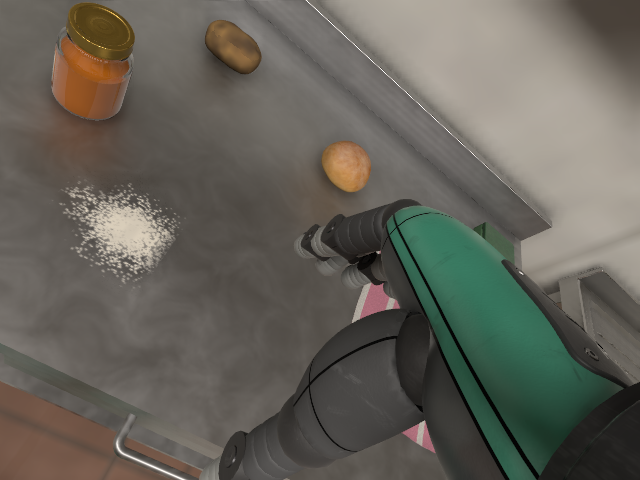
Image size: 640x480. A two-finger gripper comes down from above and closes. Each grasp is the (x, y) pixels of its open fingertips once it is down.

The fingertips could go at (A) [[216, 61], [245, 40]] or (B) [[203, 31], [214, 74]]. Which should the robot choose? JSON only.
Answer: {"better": "A", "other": "finger_hits_object"}

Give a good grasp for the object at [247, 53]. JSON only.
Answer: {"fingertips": [[229, 73], [263, 58]]}

